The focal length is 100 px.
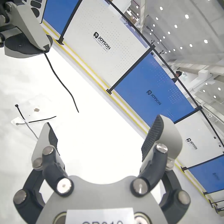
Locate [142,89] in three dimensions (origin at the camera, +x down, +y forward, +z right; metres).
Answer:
(-0.400, 1.835, 0.526)

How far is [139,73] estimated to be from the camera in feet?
5.437

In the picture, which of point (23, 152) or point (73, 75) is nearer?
point (23, 152)

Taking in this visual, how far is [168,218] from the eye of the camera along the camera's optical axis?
0.181 feet

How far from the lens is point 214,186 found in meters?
2.783

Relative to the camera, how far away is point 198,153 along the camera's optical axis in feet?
8.325

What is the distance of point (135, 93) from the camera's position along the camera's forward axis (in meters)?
1.893

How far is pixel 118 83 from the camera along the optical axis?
1.786 m

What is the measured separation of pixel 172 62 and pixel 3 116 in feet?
22.529

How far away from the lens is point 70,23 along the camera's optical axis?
51.50 inches

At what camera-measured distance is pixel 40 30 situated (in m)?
0.114

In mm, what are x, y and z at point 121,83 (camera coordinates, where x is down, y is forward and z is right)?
(-484, 1788, 161)

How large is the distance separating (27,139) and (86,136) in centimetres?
16.4

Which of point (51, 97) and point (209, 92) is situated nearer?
point (51, 97)

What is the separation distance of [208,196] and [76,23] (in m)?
5.212

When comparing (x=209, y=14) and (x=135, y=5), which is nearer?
(x=209, y=14)

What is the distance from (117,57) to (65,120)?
1467 millimetres
